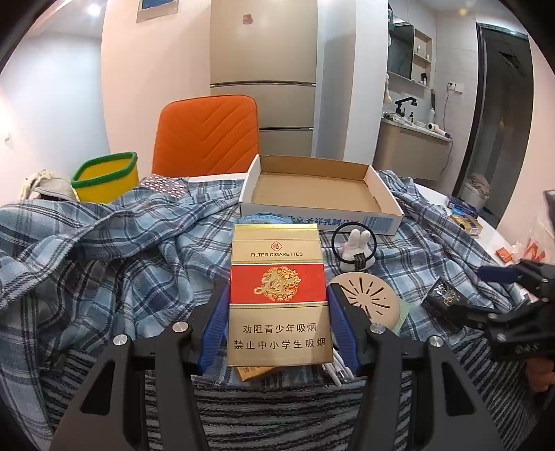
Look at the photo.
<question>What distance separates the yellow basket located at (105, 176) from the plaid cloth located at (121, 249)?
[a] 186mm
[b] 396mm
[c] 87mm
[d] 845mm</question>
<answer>[a]</answer>
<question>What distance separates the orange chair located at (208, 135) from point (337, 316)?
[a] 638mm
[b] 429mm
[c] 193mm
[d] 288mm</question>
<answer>[a]</answer>
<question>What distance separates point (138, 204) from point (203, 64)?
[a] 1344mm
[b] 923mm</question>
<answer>[a]</answer>
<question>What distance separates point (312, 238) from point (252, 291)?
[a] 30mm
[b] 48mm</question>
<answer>[b]</answer>
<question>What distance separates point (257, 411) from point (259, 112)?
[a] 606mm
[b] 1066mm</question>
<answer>[b]</answer>
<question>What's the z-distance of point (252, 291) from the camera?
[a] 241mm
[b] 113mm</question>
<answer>[b]</answer>
